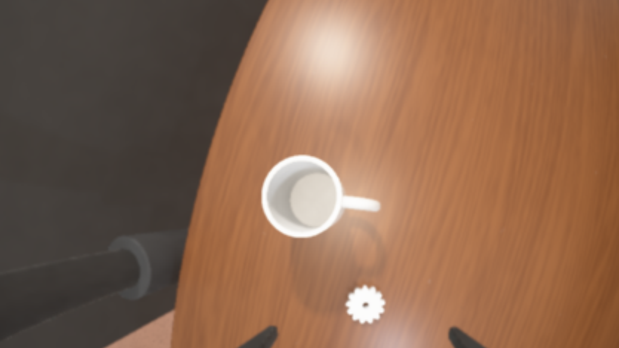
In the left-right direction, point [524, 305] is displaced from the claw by 0.216 m to the right.
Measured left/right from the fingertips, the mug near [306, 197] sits 0.067 m to the left.
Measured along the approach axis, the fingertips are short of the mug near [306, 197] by 0.215 m.
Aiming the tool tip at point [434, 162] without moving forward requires 0.085 m to the right and 0.117 m up.
